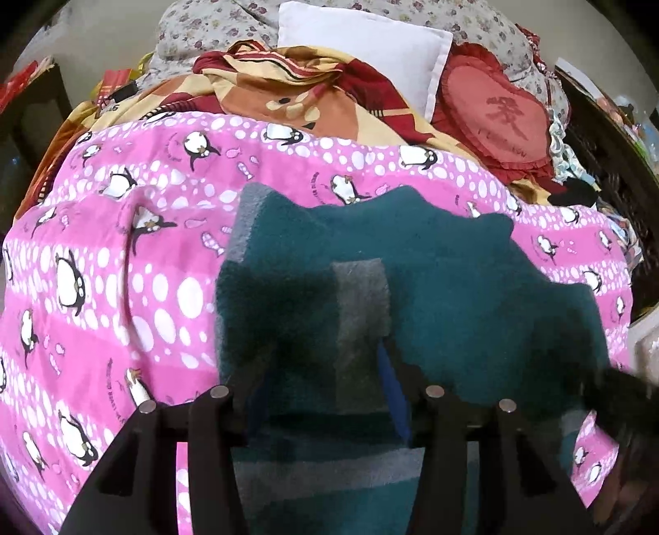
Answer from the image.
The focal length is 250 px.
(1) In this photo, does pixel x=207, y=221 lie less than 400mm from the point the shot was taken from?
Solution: Yes
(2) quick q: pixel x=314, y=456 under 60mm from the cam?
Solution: No
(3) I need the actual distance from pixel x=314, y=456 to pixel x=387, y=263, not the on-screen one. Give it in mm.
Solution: 128
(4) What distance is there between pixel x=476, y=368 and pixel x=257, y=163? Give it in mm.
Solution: 283
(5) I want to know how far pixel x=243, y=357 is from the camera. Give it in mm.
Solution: 116
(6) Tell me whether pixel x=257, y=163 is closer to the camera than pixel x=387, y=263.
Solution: No
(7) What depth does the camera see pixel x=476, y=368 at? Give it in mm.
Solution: 124
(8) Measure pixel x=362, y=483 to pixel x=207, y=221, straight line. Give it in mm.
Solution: 219
